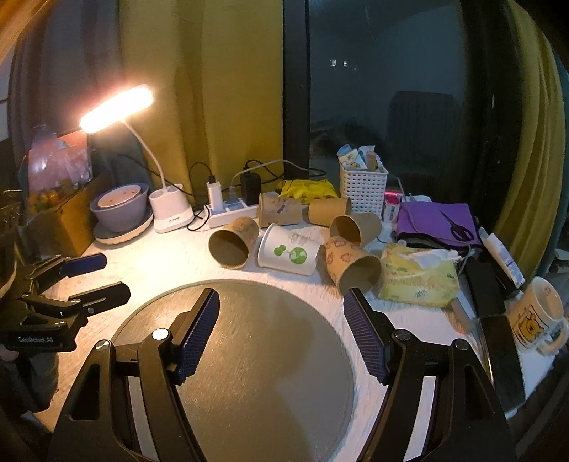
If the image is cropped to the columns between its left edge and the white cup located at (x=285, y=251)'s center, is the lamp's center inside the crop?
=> Yes.
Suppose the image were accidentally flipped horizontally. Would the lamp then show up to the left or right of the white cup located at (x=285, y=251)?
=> Right.
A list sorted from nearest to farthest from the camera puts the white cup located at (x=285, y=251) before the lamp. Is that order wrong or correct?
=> Correct.
